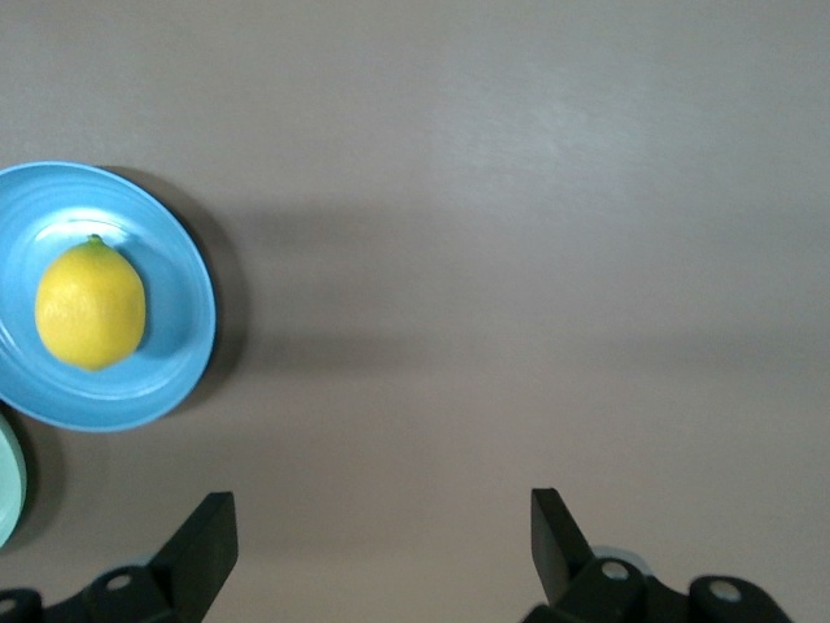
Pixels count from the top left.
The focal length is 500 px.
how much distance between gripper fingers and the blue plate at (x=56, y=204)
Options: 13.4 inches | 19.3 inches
13.4 inches
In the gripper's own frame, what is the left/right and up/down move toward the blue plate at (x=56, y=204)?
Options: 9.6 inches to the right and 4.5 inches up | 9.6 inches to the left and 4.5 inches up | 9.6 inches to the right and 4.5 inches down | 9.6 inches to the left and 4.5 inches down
9.6 inches to the left and 4.5 inches up
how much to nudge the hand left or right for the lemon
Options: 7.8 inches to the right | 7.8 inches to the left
7.8 inches to the left
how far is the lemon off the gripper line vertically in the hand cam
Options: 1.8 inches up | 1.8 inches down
1.8 inches up
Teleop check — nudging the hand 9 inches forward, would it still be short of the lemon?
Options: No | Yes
No
